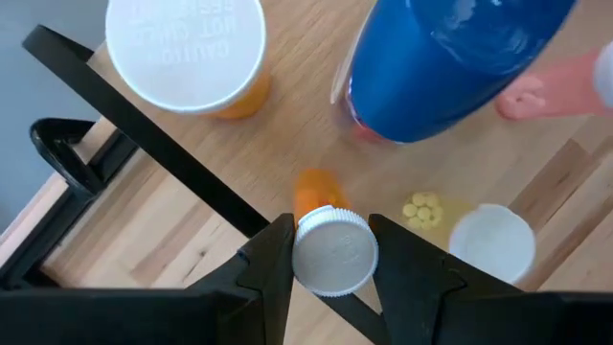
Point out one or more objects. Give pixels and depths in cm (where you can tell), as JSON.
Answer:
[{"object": "blue-lidded jar", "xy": [450, 57], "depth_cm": 6.7}, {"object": "white lid", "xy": [186, 49], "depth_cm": 8.9}, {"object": "small orange bottle", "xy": [314, 192]}]

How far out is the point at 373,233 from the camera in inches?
3.54

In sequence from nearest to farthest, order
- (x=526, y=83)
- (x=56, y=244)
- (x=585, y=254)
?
(x=526, y=83) < (x=56, y=244) < (x=585, y=254)

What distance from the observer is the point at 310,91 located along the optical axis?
0.509 ft

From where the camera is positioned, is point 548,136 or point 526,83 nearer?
point 526,83

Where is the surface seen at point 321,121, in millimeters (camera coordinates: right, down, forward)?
(6, -27, 157)

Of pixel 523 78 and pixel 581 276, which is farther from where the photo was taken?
pixel 581 276

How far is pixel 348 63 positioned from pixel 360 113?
7.3 centimetres

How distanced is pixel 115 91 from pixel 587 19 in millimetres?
415

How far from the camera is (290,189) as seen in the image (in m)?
0.160

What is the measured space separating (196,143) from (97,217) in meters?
0.219

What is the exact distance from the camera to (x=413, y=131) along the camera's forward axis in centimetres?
8.8

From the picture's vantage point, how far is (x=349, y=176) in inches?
6.32

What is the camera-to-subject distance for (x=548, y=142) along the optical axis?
0.314 meters

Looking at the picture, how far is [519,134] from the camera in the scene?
0.531 feet

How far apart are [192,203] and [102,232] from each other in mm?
93

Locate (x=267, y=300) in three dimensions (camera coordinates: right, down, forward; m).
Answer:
(-0.008, 0.025, 0.061)

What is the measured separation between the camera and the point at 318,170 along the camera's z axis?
0.159 m
